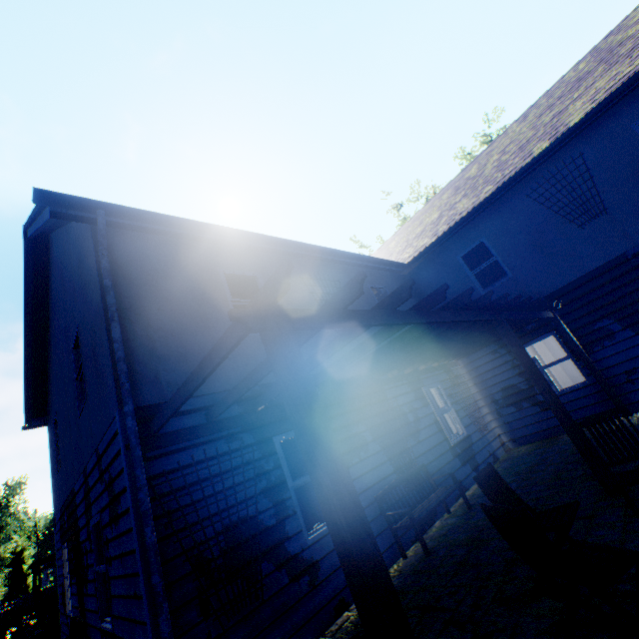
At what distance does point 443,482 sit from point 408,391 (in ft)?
7.11

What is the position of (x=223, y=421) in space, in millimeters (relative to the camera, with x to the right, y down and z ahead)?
(-1465, 1557, 4859)

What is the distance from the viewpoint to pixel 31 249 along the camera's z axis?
9773mm

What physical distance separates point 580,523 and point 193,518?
16.3 feet

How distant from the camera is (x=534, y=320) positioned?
934cm

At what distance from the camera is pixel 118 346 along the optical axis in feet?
14.6

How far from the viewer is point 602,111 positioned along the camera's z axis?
8102 mm

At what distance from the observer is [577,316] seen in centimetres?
864

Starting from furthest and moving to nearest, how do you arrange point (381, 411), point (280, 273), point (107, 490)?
point (381, 411) → point (107, 490) → point (280, 273)

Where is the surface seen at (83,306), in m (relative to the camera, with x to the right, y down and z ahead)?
(-4.39, -0.25, 5.93)

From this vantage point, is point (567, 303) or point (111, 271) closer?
point (111, 271)

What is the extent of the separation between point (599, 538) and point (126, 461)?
5.64m

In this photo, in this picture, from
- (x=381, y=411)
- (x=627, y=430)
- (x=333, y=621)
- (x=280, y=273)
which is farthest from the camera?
(x=381, y=411)

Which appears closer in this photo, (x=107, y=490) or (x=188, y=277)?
(x=107, y=490)

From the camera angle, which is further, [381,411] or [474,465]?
[474,465]

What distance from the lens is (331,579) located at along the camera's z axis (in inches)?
183

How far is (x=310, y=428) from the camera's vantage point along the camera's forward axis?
1.87 meters

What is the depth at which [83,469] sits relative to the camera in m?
6.20

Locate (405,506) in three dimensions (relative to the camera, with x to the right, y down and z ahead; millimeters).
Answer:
(1624, 3520, 6008)

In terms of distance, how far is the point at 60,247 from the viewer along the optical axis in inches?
324

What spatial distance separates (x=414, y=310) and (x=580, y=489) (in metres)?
4.21

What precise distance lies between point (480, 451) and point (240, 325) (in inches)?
351

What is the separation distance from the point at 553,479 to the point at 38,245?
1477cm
